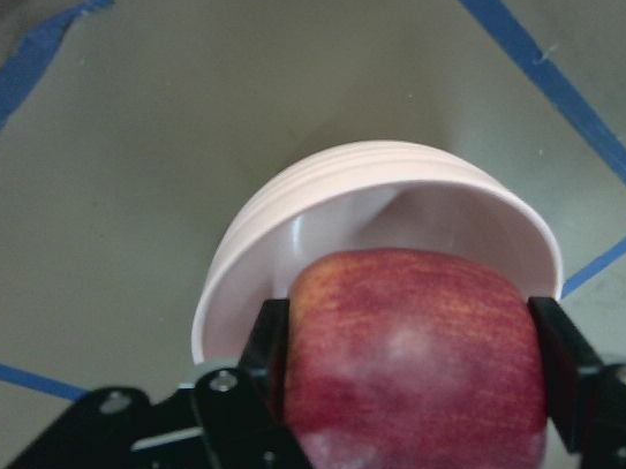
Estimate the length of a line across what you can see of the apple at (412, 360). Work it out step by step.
True size ≈ 6.0 cm
Edge pixels: (288, 360), (540, 360)
Size in pixels = 540 - 288 = 252 px
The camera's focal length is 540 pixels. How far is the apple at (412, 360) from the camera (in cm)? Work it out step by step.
Distance from the camera = focal length · true size / size in pixels = 540 · 6.0 / 252 = 12.9 cm
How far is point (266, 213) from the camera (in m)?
0.148
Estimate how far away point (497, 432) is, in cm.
11.8
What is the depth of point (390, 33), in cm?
17.5
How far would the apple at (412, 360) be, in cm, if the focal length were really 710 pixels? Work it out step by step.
Distance from the camera = focal length · true size / size in pixels = 710 · 6.0 / 252 = 16.9 cm
